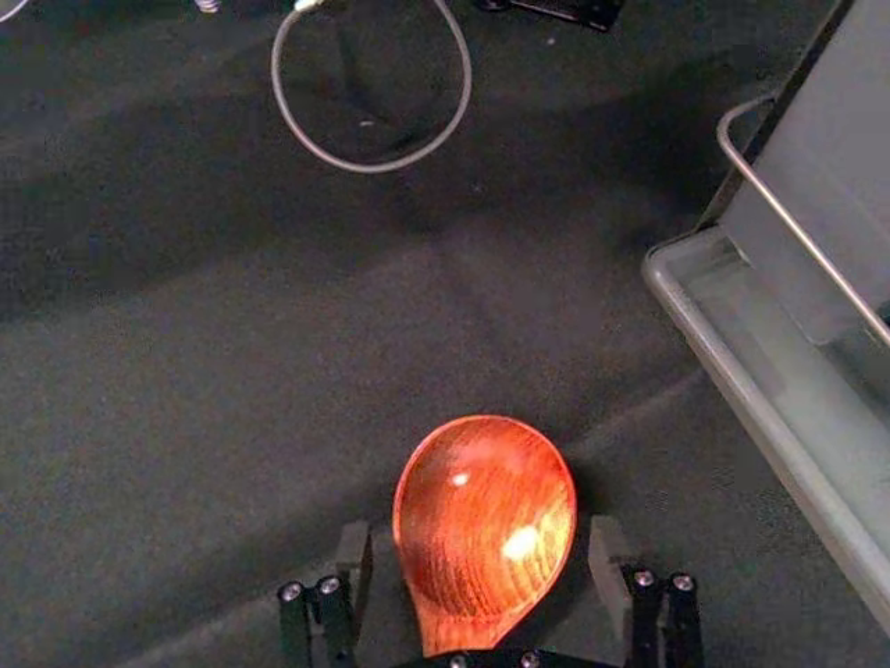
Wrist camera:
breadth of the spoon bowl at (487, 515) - 6.2cm
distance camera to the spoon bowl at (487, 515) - 19.2cm
